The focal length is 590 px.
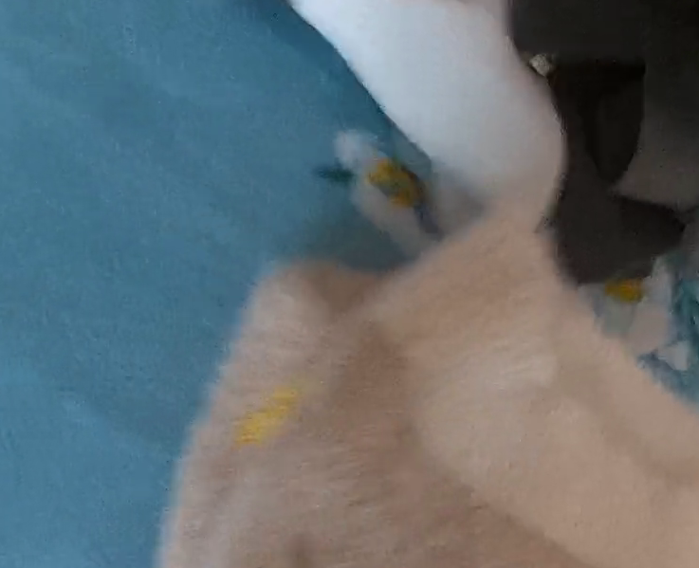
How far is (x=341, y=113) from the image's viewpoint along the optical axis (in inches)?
7.93

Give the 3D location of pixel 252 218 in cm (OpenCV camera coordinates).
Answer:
(-3.1, -2.2, 18.6)

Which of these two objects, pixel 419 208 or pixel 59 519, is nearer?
pixel 59 519

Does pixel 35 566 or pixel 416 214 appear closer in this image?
pixel 35 566

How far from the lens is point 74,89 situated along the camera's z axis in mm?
167

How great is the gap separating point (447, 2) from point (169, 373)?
0.14 m

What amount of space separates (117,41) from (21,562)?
0.549 feet

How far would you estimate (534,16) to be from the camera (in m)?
0.17

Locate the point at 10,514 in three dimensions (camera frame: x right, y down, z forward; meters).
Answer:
(-0.105, 0.062, 0.144)

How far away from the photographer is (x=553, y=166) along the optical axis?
18.1 cm

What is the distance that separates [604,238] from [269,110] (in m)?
0.13

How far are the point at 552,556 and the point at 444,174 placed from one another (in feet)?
0.47

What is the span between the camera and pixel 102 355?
0.16 metres

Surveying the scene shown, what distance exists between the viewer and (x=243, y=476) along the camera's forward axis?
0.16 m

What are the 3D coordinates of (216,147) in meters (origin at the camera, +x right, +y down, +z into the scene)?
(-0.043, -0.046, 0.184)

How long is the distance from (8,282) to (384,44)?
13.1 centimetres

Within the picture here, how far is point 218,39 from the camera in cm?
18.6

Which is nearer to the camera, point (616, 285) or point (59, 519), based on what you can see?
point (59, 519)

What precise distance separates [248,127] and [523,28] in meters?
0.09

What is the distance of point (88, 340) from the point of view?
0.532 ft

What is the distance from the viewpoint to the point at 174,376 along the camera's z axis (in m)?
0.17
